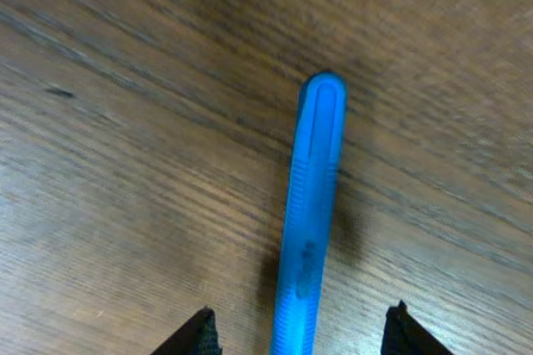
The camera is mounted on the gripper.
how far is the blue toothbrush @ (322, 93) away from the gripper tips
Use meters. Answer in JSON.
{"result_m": 0.057}
